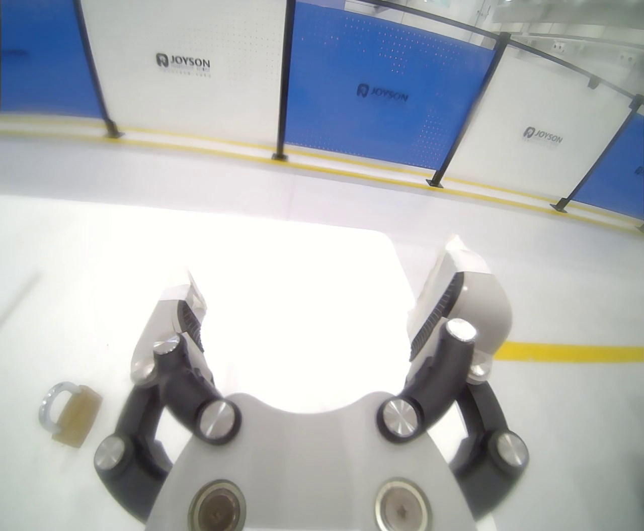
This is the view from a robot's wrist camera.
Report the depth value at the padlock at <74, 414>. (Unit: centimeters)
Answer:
Roughly 18.6 centimeters.
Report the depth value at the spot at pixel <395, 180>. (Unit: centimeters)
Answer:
Looks like 207.6 centimeters.
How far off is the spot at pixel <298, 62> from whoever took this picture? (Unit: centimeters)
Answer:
Close to 160.9 centimeters.
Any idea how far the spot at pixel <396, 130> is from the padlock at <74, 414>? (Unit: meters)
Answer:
Straight line: 2.218 meters.
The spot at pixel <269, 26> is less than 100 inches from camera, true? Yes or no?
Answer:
yes
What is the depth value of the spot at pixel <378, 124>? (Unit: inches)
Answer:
The spot at pixel <378, 124> sits about 73.8 inches away.
